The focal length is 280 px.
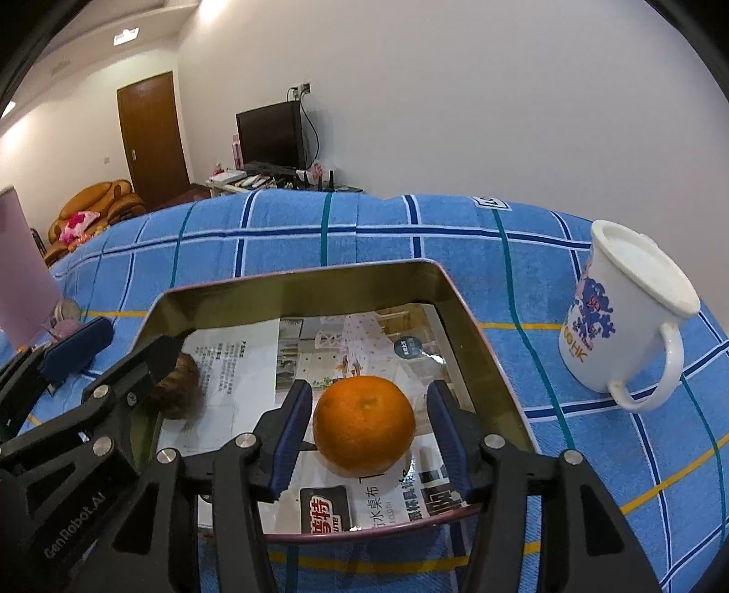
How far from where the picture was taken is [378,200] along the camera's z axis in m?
0.238

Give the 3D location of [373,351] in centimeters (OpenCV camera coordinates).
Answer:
(0.4, 2.4, 18.3)

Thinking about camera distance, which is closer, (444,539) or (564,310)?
(444,539)

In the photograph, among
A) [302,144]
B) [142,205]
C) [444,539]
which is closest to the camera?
[444,539]

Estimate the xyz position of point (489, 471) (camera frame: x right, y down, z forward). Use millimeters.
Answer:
(33, 43, 63)

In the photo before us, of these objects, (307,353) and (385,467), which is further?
(307,353)

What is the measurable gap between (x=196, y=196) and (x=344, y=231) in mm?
3957

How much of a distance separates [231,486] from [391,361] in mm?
132

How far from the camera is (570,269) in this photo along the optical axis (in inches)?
8.19

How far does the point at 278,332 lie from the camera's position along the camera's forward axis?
0.193 m

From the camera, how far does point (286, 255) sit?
225 millimetres

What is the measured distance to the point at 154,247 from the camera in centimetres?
23.3

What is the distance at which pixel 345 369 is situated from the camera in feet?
0.568

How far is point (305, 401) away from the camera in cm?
10.6

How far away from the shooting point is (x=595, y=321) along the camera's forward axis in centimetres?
13.4

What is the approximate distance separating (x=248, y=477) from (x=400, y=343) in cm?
13.8

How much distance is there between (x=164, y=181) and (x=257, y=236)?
14.422 feet

